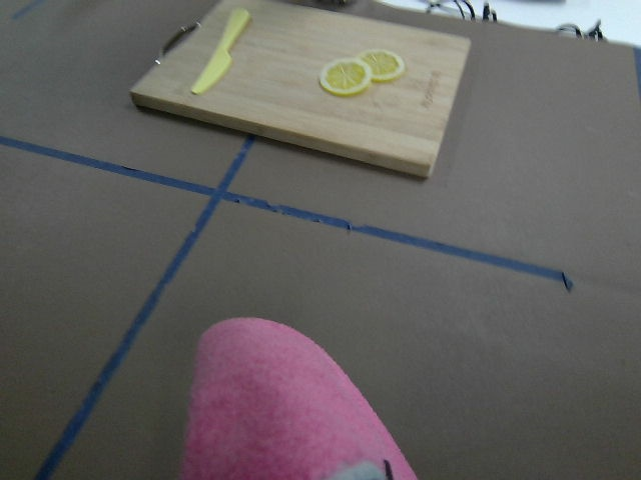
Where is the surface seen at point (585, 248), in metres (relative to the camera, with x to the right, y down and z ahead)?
(0.226, 0.009, 0.396)

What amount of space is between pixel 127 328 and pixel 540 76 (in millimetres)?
520

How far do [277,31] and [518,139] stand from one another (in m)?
0.313

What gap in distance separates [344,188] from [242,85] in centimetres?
17.4

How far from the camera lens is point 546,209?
16.62 inches

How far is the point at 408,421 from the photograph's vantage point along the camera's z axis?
309 mm

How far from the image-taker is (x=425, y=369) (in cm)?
33.1

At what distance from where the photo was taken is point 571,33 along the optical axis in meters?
0.619

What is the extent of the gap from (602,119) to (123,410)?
0.535 metres

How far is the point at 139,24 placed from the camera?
0.605 m

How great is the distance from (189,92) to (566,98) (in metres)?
0.418

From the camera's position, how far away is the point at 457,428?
30.7 centimetres

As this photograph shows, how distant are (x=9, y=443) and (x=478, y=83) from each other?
1.798 ft

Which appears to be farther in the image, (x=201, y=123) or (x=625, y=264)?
(x=201, y=123)

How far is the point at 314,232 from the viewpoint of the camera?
0.403 metres

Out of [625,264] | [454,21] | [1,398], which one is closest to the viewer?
[1,398]

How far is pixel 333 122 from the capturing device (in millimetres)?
468

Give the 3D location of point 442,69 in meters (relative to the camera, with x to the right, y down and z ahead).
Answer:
(0.137, -0.193, 0.528)

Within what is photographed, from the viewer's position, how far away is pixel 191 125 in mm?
486

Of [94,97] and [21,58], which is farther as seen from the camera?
[21,58]

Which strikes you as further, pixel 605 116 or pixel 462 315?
pixel 605 116

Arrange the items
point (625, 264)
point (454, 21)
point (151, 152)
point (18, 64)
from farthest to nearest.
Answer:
point (454, 21), point (18, 64), point (151, 152), point (625, 264)

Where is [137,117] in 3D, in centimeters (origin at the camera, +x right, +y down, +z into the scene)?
(-19.6, -12.9, 49.3)
